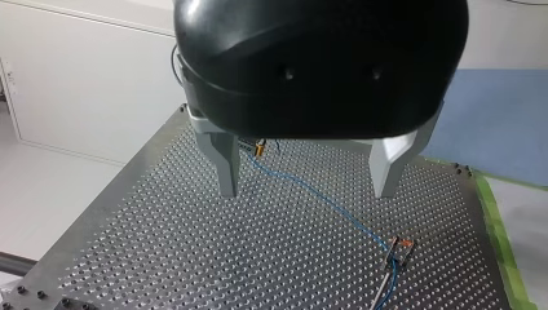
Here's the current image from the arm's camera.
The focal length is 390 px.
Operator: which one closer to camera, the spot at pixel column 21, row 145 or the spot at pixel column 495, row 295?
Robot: The spot at pixel column 495, row 295.
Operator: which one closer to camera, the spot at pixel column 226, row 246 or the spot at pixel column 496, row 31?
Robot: The spot at pixel column 226, row 246.
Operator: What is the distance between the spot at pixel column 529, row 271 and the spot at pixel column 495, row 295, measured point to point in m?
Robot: Around 0.127 metres.
